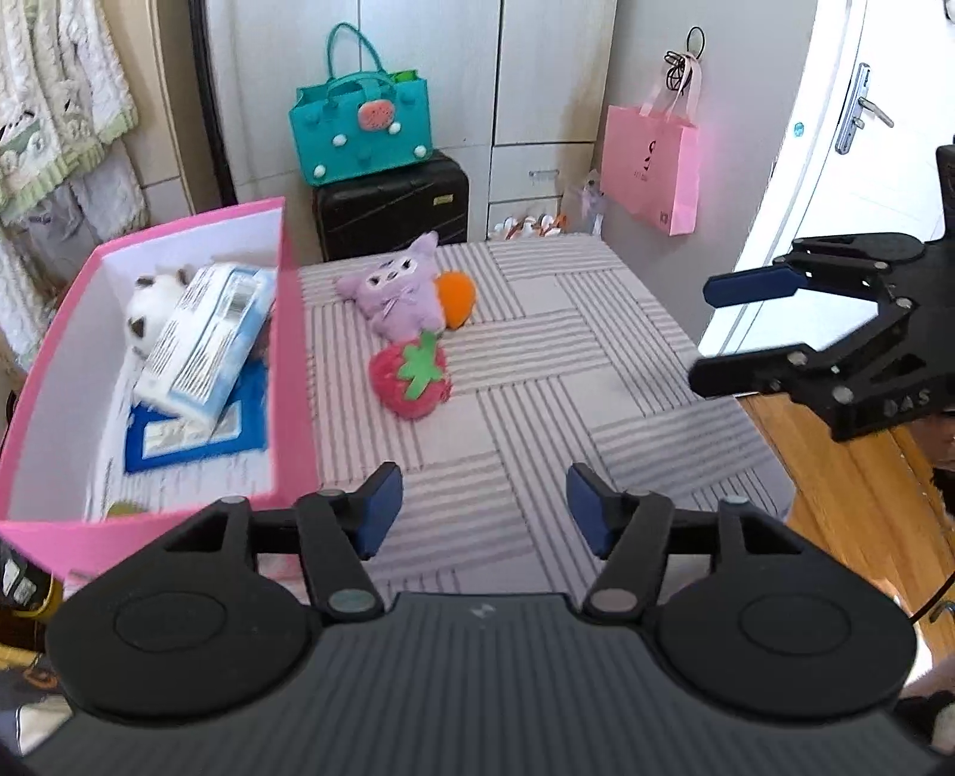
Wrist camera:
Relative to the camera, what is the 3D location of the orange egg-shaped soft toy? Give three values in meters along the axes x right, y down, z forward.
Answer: [-0.022, -0.070, 0.388]
